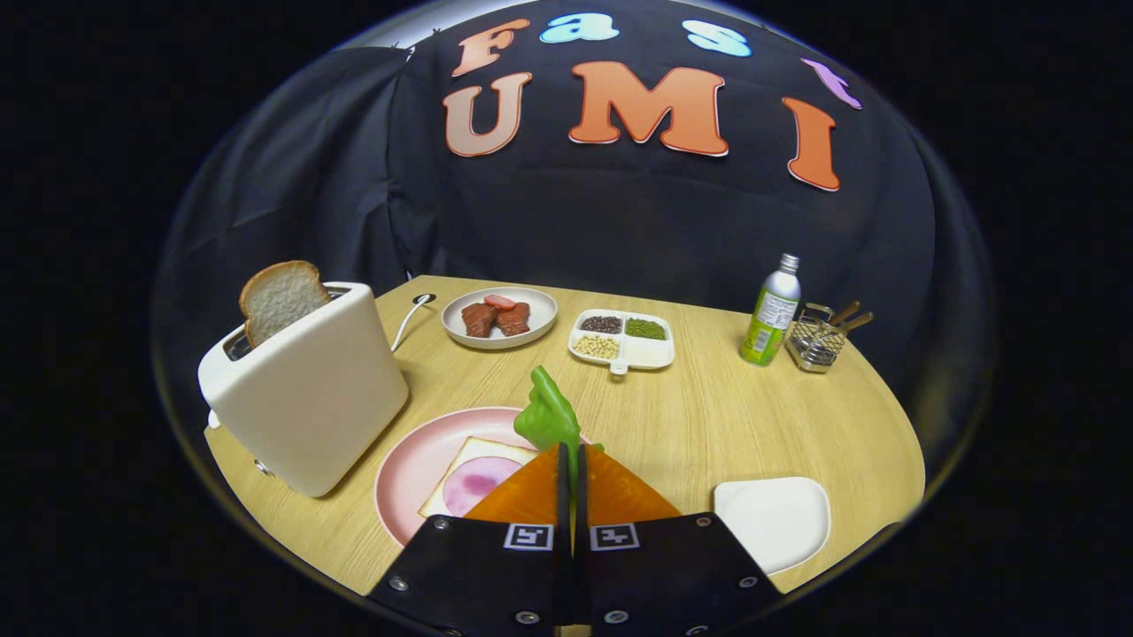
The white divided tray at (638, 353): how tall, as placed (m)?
0.022

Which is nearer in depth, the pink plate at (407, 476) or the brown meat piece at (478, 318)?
pink plate

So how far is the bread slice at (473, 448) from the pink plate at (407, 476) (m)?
0.076

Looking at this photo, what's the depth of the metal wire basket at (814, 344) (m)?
0.382

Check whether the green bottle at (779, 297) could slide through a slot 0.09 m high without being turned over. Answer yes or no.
no

